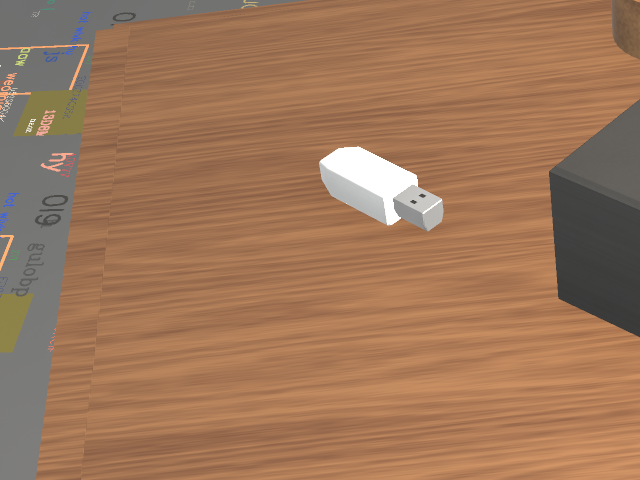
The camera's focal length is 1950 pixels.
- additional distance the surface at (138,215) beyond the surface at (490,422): 3 in
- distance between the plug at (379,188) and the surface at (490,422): 4 in
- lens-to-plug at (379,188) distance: 22 in
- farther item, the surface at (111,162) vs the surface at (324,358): The surface at (111,162)
